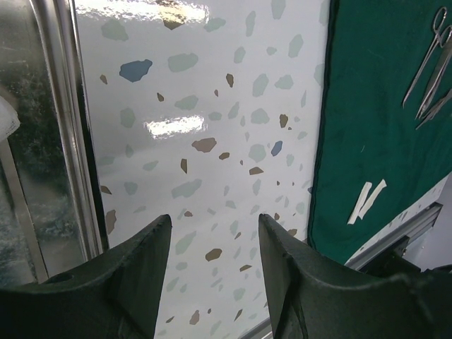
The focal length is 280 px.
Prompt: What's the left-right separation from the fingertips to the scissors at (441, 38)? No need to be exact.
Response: Right: 0.29 m.

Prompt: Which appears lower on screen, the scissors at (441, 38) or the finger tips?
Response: The finger tips.

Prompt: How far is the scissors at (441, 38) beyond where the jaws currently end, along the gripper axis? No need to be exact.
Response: 0.29 m.

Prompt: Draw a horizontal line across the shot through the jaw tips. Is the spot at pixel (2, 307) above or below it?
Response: Below.

